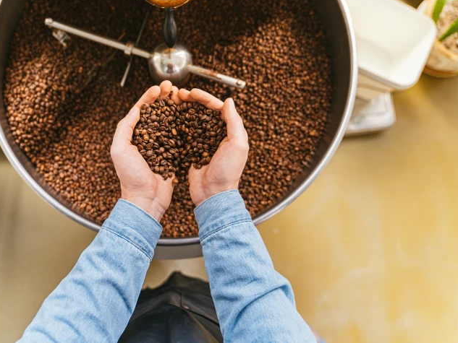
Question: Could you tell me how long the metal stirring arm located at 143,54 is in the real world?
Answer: About 35.0 cm.

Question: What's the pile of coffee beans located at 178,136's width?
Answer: Close to 13.6 cm.

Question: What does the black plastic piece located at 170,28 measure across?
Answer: Looks like 2.0 cm.

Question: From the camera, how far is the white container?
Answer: Estimated at 96.2 cm.

